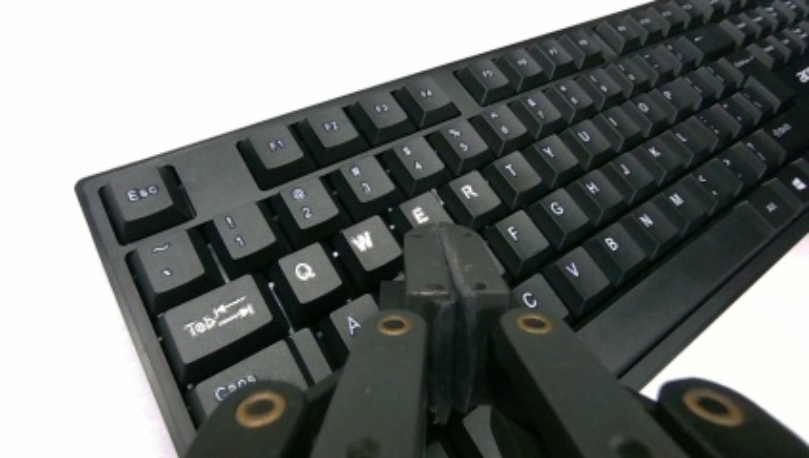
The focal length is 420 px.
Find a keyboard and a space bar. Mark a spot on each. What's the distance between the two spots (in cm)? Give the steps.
Keyboard: at (308, 178), depth ≈ 12.5 cm
Space bar: at (632, 325), depth ≈ 12.3 cm
Difference in the image plane ≈ 10.6 cm
Depth difference = 12.5 - 12.3 = 0.2 cm
Straight-line distance = √(difference in the image plane² + depth difference²) = √(10.6² + 0.2²) = 10.6 cm
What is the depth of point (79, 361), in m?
0.11
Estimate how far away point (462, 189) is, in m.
0.13
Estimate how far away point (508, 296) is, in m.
0.07
